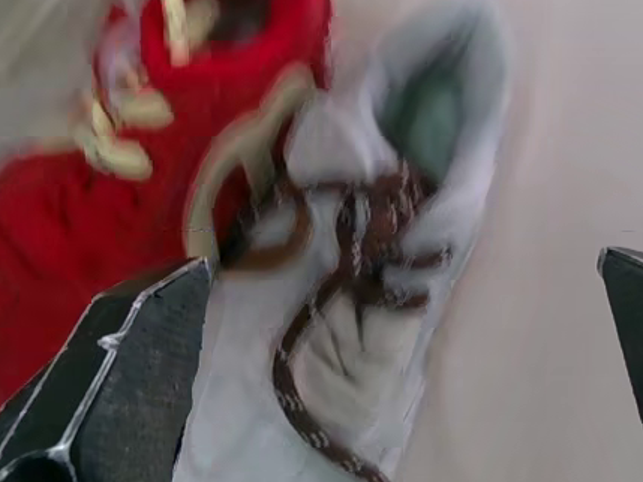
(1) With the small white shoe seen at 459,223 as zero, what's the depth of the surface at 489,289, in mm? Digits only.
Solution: 39
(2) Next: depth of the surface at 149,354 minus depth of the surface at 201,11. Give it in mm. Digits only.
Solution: -77
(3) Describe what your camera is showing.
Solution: A slightly blurry close view shows a white shoe with brown laces beside a red item with cream laces on a pale surface, with dark gripper jaws at both sides.
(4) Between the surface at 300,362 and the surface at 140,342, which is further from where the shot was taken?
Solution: surface at 300,362
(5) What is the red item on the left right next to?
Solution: A white shoe
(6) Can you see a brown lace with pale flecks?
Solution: Yes, there is a brown lace with pale flecks.
